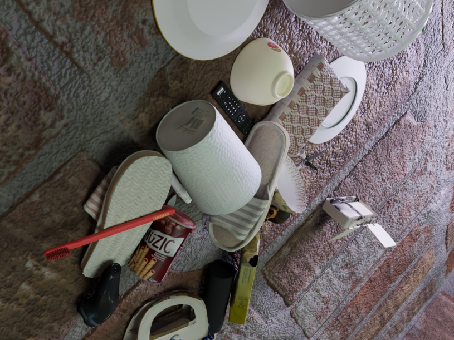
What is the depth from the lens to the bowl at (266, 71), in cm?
88.3
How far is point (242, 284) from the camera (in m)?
1.123
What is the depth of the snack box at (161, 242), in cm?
89.0
